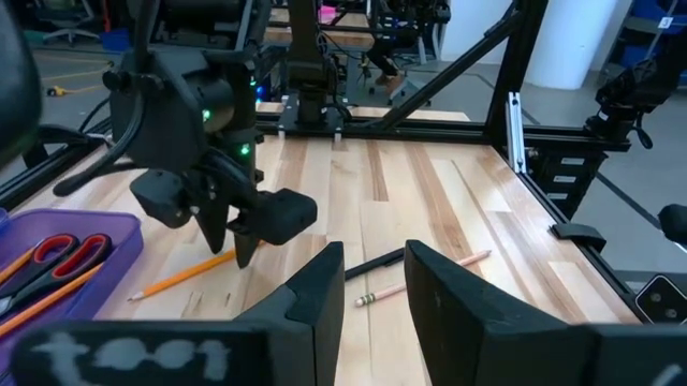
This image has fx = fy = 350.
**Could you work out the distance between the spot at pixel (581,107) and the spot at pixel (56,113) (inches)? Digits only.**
185.1

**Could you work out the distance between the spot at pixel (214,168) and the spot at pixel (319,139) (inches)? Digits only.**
15.9

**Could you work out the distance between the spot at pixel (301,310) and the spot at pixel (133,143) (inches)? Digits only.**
8.5

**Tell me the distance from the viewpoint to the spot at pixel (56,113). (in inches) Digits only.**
104.1

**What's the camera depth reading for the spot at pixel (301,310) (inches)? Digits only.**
2.5

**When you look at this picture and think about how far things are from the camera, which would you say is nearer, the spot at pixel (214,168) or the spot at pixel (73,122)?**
spot at pixel (214,168)

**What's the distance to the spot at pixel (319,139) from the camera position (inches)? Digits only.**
26.5

